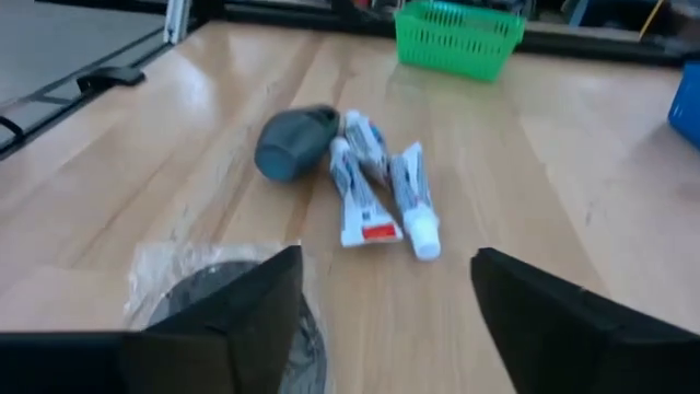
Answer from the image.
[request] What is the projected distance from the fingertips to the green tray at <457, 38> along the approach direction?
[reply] 0.351 m
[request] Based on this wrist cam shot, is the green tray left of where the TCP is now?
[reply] No
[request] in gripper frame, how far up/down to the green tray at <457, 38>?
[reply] Up 0.086 m
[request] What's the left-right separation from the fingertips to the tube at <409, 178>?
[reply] Right 0.028 m
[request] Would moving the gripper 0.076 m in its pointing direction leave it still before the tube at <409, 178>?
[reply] Yes
